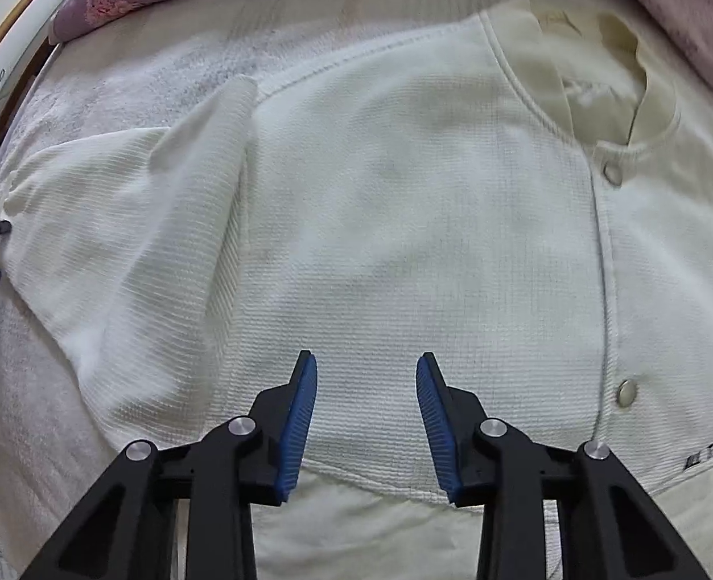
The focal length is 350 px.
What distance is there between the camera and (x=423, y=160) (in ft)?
0.687

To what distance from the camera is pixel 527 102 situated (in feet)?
0.668

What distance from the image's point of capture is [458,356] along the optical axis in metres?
0.182

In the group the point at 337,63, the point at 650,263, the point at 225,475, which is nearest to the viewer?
the point at 225,475

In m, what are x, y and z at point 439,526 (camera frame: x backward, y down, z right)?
(-0.170, 0.141, 0.048)

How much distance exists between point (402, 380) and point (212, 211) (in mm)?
154

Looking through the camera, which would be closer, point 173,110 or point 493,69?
point 493,69

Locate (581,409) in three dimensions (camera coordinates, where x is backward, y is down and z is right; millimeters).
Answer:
(-166, 72, 131)

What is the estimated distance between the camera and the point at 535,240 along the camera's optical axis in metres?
0.192

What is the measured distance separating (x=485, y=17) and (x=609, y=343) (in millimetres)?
276

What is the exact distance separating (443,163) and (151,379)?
0.224m

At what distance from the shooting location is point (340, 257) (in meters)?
0.203

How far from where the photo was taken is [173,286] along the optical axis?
0.636 ft

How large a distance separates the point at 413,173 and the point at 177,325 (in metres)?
0.172

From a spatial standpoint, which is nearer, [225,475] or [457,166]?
[225,475]

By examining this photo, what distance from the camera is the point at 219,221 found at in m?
0.206

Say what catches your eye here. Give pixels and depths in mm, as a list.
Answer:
- big white jacket (420, 223): 202 mm

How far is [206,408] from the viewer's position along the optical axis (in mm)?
191
